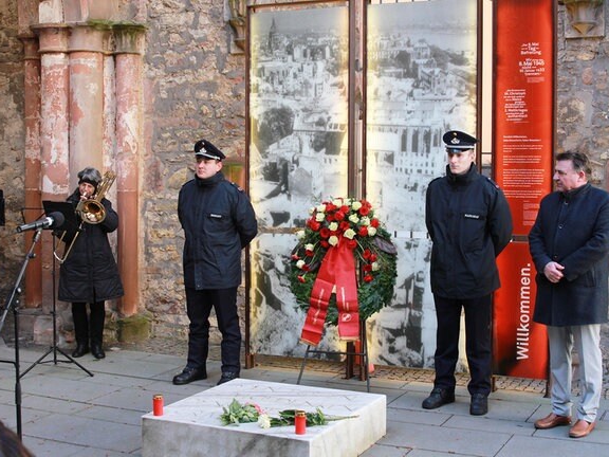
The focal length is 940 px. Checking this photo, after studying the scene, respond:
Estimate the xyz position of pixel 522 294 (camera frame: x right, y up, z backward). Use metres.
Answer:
(1.71, -0.52, -7.38)

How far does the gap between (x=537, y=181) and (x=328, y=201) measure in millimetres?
1643

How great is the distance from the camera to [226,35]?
9281mm

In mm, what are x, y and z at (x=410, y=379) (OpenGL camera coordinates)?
(898, -1273, -7961)

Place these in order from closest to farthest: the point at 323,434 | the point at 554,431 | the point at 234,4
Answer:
the point at 323,434 → the point at 554,431 → the point at 234,4

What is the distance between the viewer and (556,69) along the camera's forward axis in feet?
23.1

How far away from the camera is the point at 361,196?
26.0 ft

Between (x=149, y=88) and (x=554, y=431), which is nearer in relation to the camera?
(x=554, y=431)

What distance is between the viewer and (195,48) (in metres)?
9.44

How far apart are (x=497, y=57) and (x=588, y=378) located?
105 inches

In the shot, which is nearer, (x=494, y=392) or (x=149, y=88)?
(x=494, y=392)

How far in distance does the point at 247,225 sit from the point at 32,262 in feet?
11.3

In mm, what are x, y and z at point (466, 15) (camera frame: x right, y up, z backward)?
(1266, 1662, -7344)

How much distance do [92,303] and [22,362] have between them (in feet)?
2.79

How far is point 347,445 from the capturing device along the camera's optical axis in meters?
5.49

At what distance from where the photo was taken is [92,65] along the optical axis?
963 cm

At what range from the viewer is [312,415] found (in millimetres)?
5484

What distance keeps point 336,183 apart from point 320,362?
174cm

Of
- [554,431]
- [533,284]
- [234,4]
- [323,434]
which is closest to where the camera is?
[323,434]

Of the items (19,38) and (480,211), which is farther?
(19,38)

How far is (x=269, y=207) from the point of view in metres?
8.18

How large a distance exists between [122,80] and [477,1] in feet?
13.1

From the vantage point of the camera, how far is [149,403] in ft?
23.4
